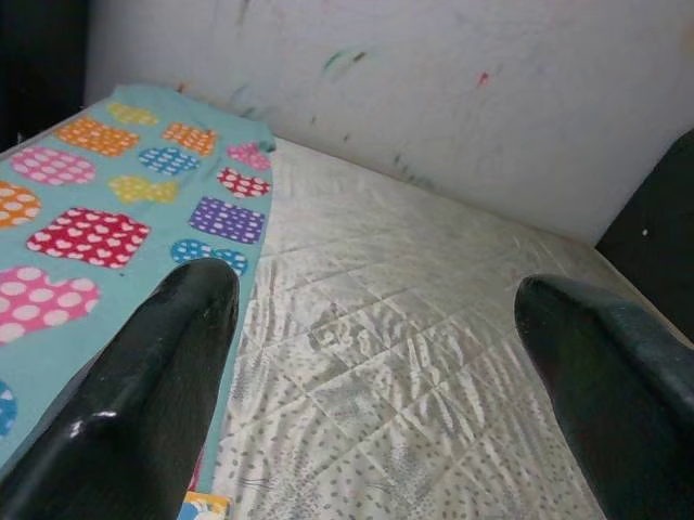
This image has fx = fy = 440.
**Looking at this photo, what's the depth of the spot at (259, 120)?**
137.7 centimetres

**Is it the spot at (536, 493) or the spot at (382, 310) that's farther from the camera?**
The spot at (382, 310)

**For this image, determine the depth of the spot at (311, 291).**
77.7 centimetres

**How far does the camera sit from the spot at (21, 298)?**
54.1 centimetres

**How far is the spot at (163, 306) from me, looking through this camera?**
7.5 centimetres

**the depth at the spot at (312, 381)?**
60.6 centimetres

